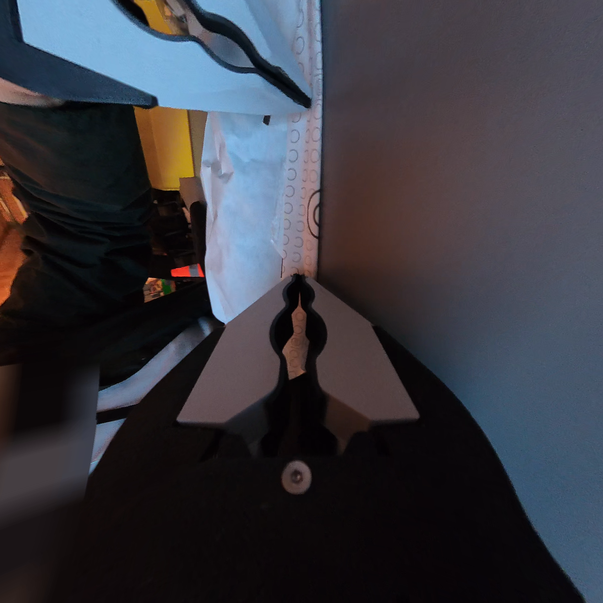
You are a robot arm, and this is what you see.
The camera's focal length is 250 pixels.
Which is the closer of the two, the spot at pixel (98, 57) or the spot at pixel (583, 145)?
The spot at pixel (583, 145) is nearer.
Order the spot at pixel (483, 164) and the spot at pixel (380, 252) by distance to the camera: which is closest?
Should be the spot at pixel (483, 164).
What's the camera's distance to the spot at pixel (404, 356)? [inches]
3.3 inches, roughly.
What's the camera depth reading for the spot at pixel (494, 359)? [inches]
That's 3.0 inches.
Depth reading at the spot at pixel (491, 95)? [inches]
The depth is 2.5 inches.
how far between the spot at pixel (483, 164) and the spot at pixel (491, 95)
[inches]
About 0.6 inches.
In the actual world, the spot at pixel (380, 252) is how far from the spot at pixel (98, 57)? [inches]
It comes to 5.0 inches.
